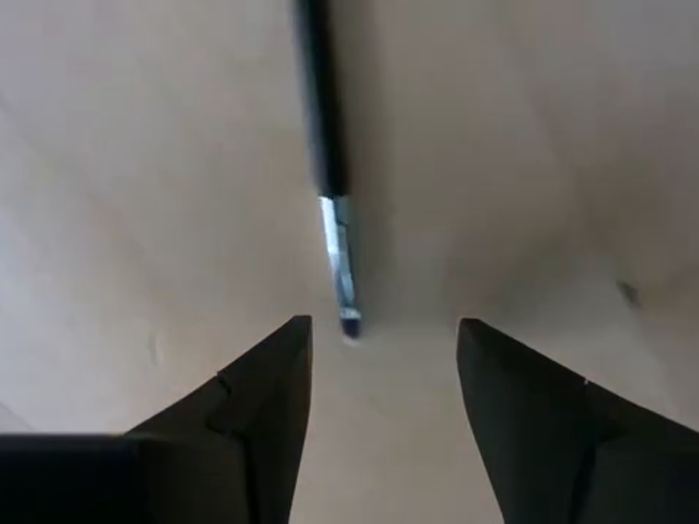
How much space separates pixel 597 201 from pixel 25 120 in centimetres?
12.9

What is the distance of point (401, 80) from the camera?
0.096 m

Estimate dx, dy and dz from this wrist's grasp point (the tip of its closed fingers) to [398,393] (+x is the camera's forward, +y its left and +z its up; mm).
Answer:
(24, -5, -17)

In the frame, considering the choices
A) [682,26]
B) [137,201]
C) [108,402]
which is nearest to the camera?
[682,26]

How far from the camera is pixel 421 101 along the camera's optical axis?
97 millimetres

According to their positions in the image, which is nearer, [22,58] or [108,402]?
[22,58]

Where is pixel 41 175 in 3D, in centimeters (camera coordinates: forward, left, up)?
(10.9, 7.3, 2.0)

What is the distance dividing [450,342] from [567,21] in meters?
0.077

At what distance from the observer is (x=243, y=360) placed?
82 mm

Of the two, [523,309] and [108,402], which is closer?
[523,309]

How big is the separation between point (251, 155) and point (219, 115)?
1.0 cm

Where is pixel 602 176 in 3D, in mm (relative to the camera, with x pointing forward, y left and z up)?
(102, -55, 18)

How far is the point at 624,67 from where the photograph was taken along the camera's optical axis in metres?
0.092

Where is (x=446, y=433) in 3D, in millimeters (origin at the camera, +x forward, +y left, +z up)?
(139, -29, -51)

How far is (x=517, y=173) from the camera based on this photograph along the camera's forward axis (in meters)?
0.103

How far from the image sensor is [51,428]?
0.149 m

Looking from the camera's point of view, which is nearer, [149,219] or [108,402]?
[149,219]

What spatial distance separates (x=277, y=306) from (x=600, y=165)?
0.082m

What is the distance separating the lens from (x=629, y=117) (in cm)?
9.6

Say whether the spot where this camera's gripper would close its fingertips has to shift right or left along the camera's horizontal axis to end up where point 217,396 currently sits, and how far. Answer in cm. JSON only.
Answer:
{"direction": "left", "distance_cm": 2.8}

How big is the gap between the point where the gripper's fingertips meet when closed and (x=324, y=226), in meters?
0.032

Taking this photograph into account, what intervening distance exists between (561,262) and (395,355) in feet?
0.157

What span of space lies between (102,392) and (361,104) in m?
0.114

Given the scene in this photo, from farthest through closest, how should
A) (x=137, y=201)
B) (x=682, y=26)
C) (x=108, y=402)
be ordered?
(x=108, y=402)
(x=137, y=201)
(x=682, y=26)

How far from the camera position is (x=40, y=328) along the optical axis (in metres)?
0.130

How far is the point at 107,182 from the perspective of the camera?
0.109 metres

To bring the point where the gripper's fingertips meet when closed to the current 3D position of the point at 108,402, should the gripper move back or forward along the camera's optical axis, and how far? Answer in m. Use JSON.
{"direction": "forward", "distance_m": 0.032}
